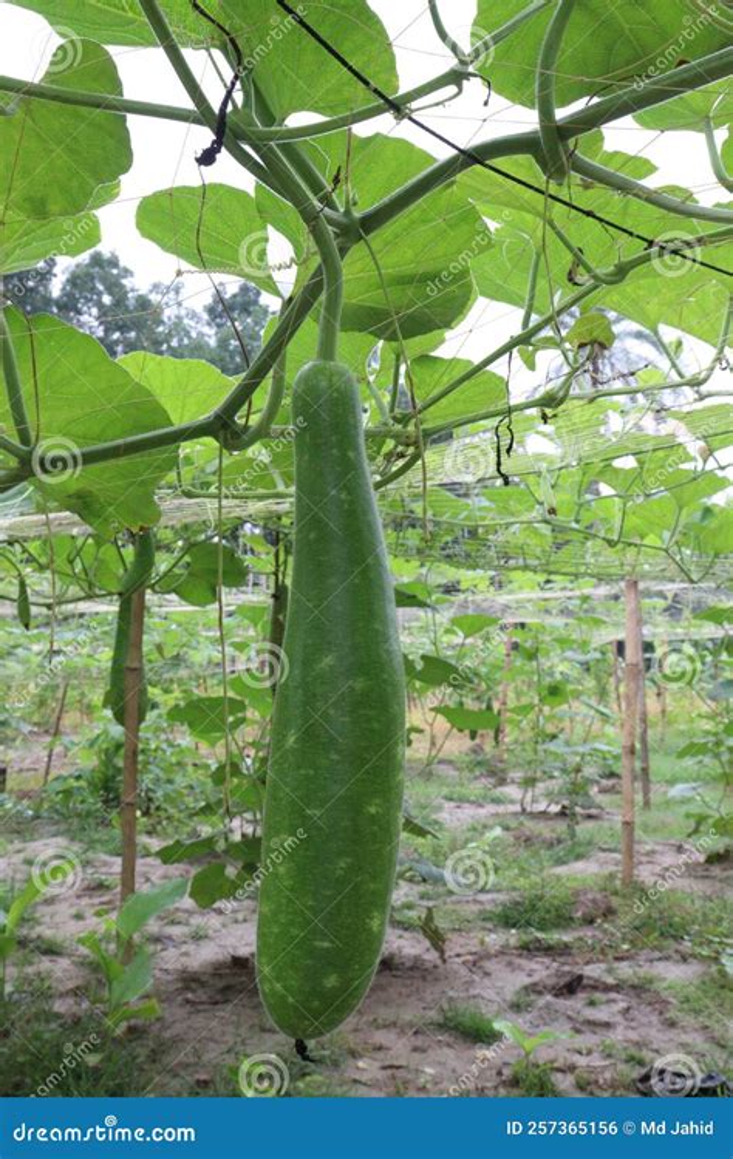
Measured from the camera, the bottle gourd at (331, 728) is 1043 mm away.
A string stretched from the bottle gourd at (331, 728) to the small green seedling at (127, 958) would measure 1500 mm.
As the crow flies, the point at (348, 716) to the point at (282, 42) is 527 mm.
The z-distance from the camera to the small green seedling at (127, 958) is 2403 mm.
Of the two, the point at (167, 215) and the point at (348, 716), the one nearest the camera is the point at (348, 716).
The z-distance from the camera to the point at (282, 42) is 1142 mm.
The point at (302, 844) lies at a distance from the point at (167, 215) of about 742 mm.
